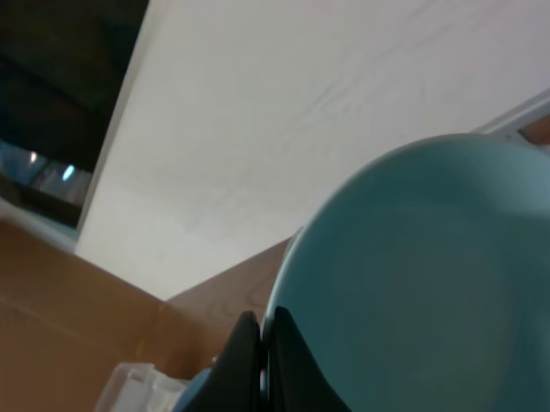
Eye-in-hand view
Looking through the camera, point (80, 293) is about 1190mm away.
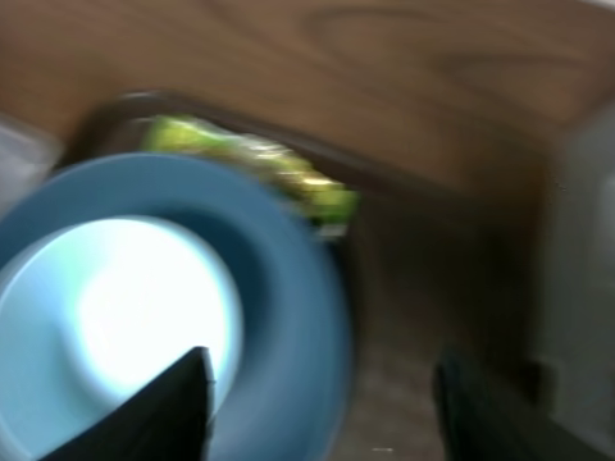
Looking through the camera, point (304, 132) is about 290mm away.
